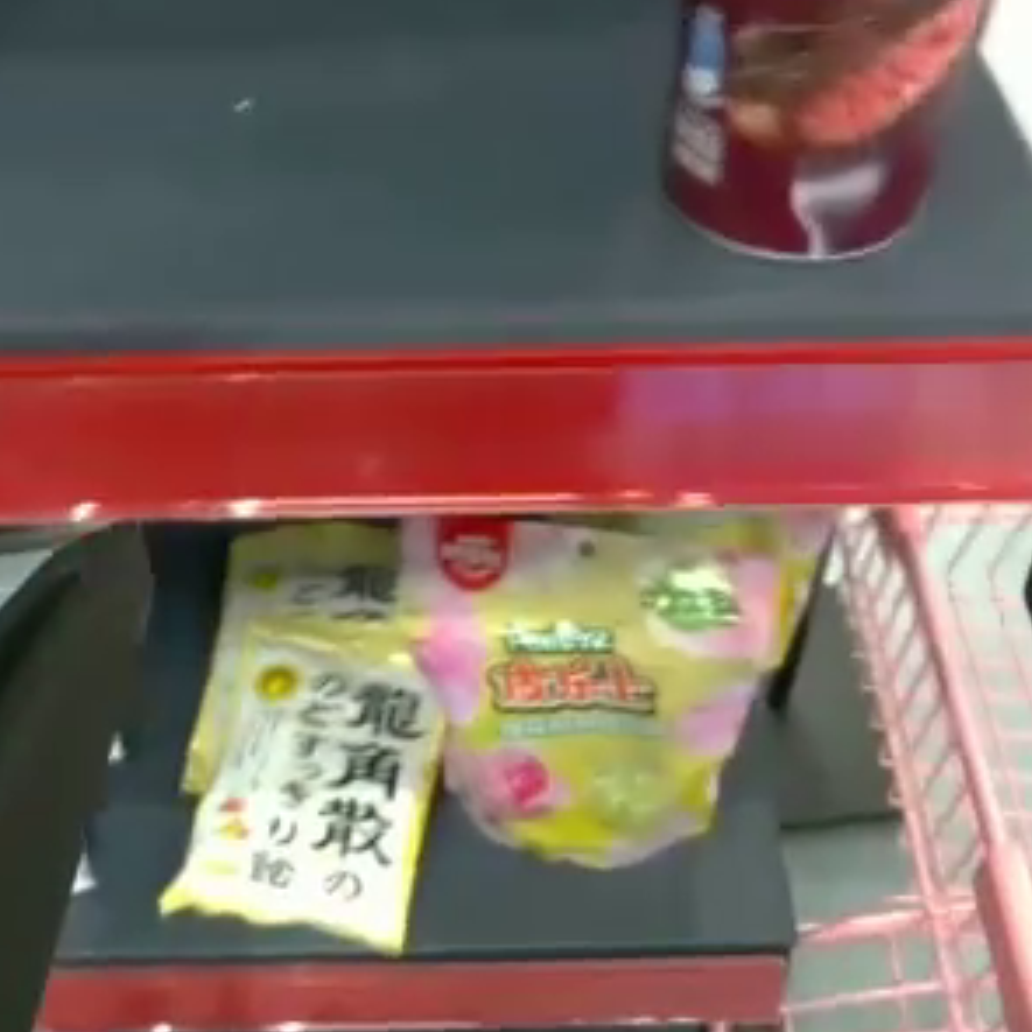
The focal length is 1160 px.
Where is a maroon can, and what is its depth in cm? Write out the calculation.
Location: (823, 54)
Edges: (673, 115), (939, 115)
Size in the image = 939 - 673 = 266 px
True size ≈ 5.8 cm
Depth = focal length · true size / size in the image = 1160 · 5.8 / 266 = 25.3 cm
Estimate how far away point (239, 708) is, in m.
0.654
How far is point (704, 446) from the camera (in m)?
0.272
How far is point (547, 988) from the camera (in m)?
0.610
